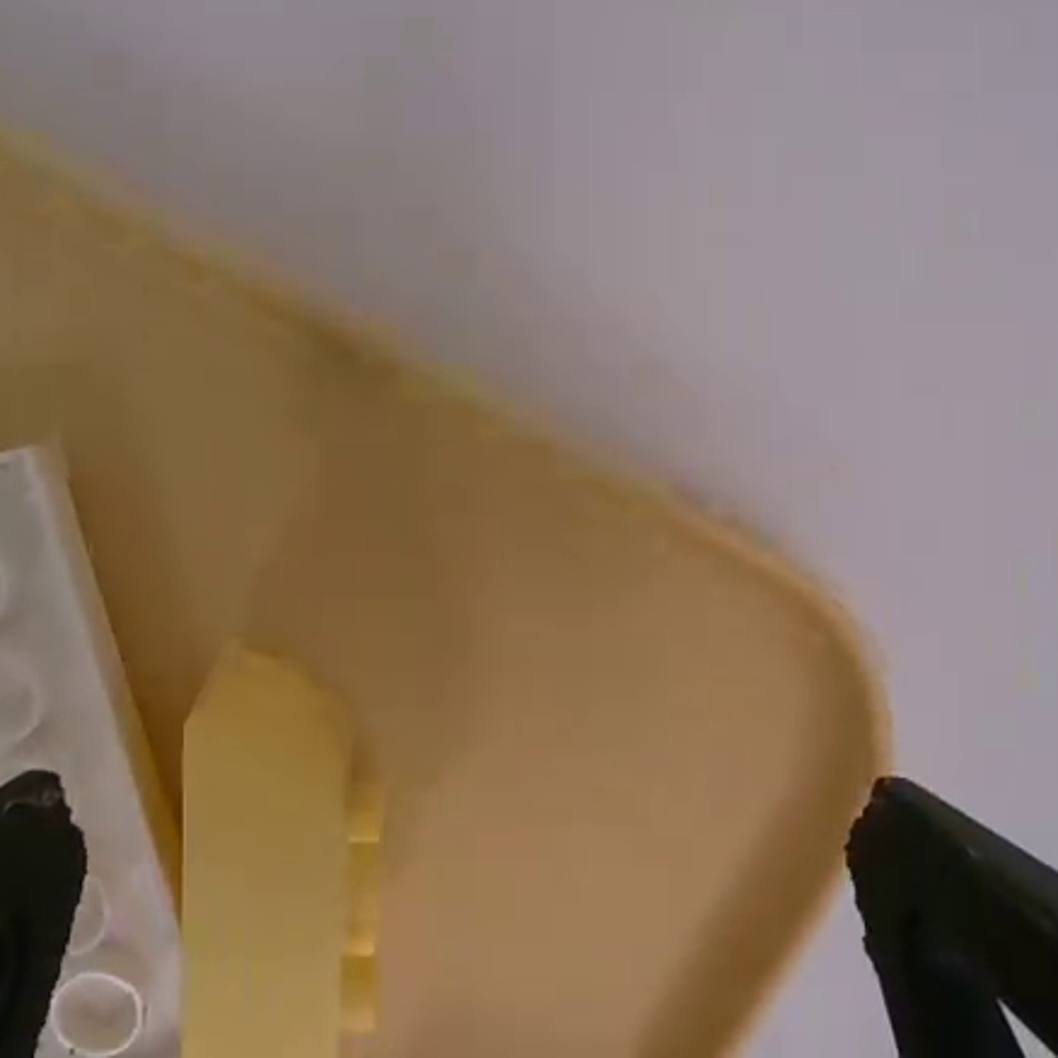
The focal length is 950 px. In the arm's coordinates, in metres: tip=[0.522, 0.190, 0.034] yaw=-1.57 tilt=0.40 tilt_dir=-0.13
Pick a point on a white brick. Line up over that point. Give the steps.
White brick: pixel (6, 699)
Spot straight below the gripper: (444, 695)
Offset right in the picture ≈ -0.060 m
Offset up in the picture ≈ 0.004 m
Picture right, in the arm's axes = (cos(yaw), sin(yaw)) = (cos(-1.57), sin(-1.57)) = (0.001, -1.000)
Picture up, in the arm's axes = (-sin(yaw), cos(yaw)) = (1.000, 0.001)
Move = offset right × picture right + offset up × picture up = -0.060 × (0.001, -1.000) + 0.004 × (1.000, 0.001) = (0.004, 0.060) m
Target = tip + move = (0.522, 0.190) + (0.004, 0.060) = (0.526, 0.250) m
Length of the move = √(0.004² + 0.060²) = 0.060 m
Lined up to begin with (within 0.02 m)? 0.060 ≥ 0.02, so no
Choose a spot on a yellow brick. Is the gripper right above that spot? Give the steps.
Yellow brick: pixel (264, 868)
Spot straight below the gripper: (444, 695)
Offset right in the picture ≈ -0.023 m
Offset up in the picture ≈ -0.013 m
Picture right, in the arm's axes = (cos(yaw), sin(yaw)) = (cos(-1.57), sin(-1.57)) = (0.001, -1.000)
Picture up, in the arm's axes = (-sin(yaw), cos(yaw)) = (1.000, 0.001)
Move = offset right × picture right + offset up × picture up = -0.023 × (0.001, -1.000) + (-0.013) × (1.000, 0.001) = (-0.013, 0.023) m
Target = tip + move = (0.522, 0.190) + (-0.013, 0.023) = (0.509, 0.213) m
Length of the move = √((-0.013)² + 0.023²) = 0.026 m
Lined up (within 0.02 m)? 0.026 ≥ 0.02, so no
